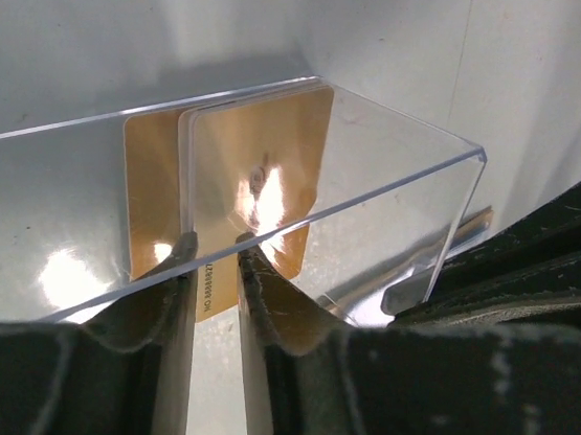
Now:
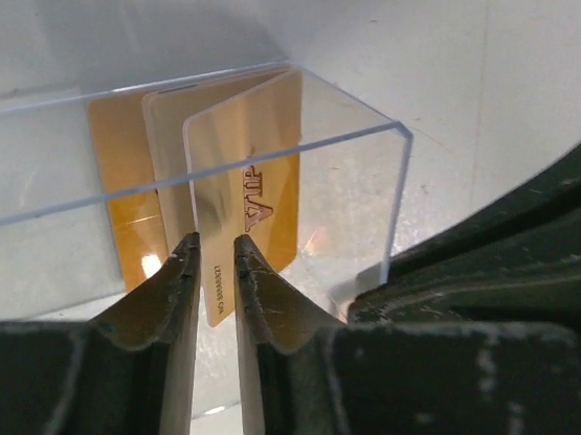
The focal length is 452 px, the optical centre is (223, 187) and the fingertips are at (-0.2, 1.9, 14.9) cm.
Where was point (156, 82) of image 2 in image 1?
[189, 98]
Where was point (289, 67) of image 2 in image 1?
[320, 83]
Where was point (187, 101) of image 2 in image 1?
[223, 117]
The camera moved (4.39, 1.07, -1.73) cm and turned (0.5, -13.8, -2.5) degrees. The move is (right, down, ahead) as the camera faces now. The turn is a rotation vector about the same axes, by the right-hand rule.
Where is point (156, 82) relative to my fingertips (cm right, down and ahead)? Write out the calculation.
Match in image 1: (189, 98)
Lens distortion: small
Without the rotation = (189, 98) rotated by (-0.5, 13.8, 2.5) degrees = (302, 102)
Disparity in x = 302 - 156 = 146 px
Pixels from centre = 302 - 223 = 79 px
Depth = (focal length * move right - pixels from centre * move ahead) / disparity = (452 * 4.39 - 79 * (-1.73)) / 146 = (1984.28 - (-136.67)) / 146 = 2120.95 / 146 = 14.5 cm
Right of the camera = (x - centre x) * depth / focal length = (156 - 223) * 14.5 / 452 = -2.1 cm
Down from the camera = (y - centre y) * depth / focal length = (82 - 187) * 14.5 / 452 = -3.4 cm
Offset = (right, down, depth) - fingertips = (-2.1, -3.4, 14.5) - (-0.2, 1.9, 14.9) = (-1.9, -5.3, -0.4) cm
Between the fingers? no
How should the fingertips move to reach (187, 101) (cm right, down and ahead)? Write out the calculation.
Match in image 1: (223, 117)
Lens distortion: small
Without the rotation = (223, 117) rotated by (-0.5, 13.8, 2.5) degrees = (337, 121)
Disparity in x = 337 - 187 = 150 px
Pixels from centre = 337 - 223 = 114 px
Depth = (focal length * move right - pixels from centre * move ahead) / disparity = (452 * 4.39 - 114 * (-1.73)) / 150 = (1984.28 - (-197.22)) / 150 = 2181.5 / 150 = 14.5 cm
Right of the camera = (x - centre x) * depth / focal length = (187 - 223) * 14.5 / 452 = -1.2 cm
Down from the camera = (y - centre y) * depth / focal length = (101 - 187) * 14.5 / 452 = -2.8 cm
Offset = (right, down, depth) - fingertips = (-1.2, -2.8, 14.5) - (-0.2, 1.9, 14.9) = (-1.0, -4.7, -0.4) cm
Between the fingers? no
